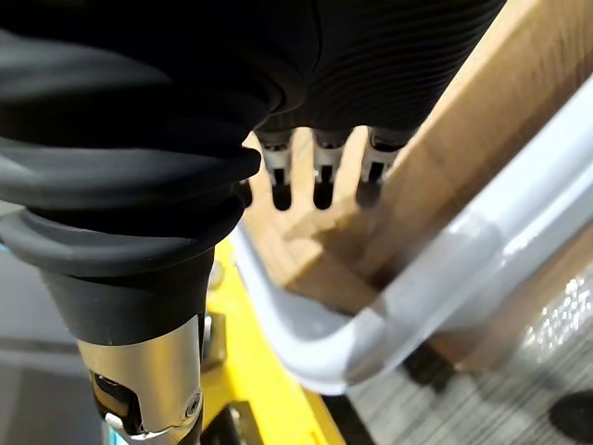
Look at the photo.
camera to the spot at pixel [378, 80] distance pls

7.2 cm

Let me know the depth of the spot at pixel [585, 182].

12.8 cm

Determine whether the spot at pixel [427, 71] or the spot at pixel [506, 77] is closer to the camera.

the spot at pixel [427, 71]

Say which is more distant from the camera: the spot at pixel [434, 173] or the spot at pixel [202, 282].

the spot at pixel [434, 173]

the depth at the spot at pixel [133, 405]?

8.1 cm

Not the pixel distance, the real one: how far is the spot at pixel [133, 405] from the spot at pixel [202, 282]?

4.1 cm

